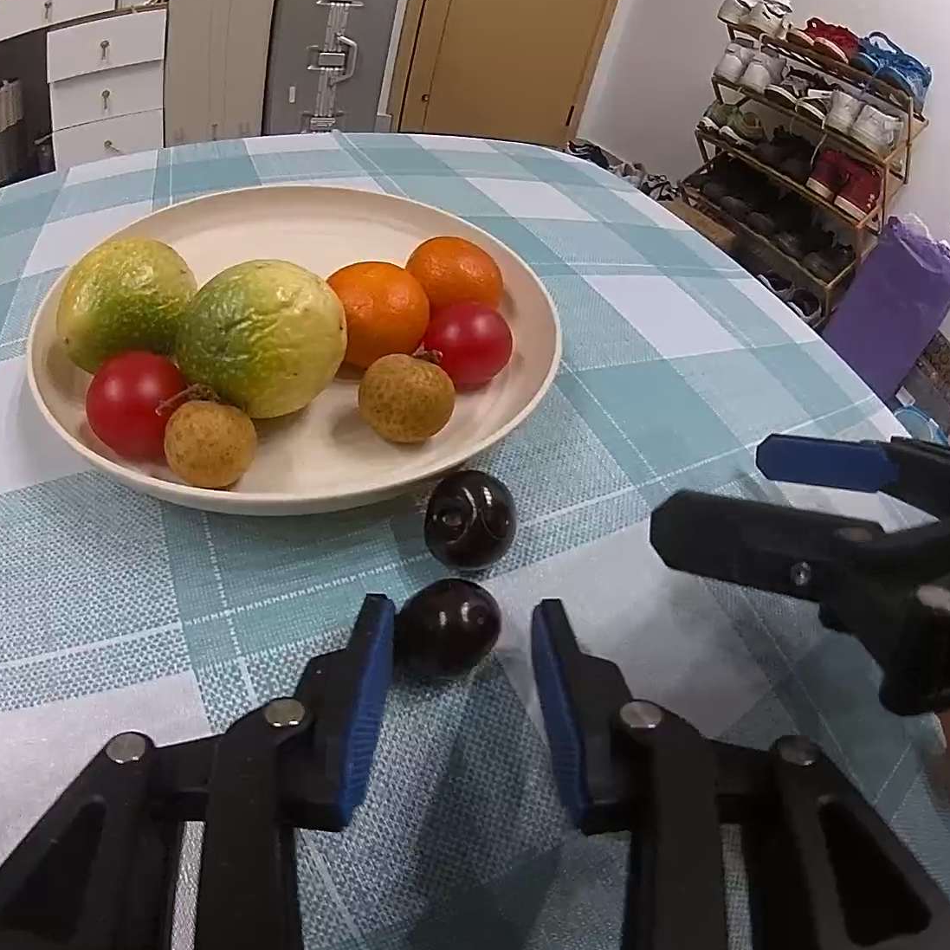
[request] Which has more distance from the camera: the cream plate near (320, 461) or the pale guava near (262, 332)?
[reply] The cream plate.
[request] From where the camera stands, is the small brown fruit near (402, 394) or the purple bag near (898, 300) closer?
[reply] The small brown fruit.
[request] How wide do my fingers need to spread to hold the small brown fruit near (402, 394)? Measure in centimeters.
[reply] 3.3 cm.
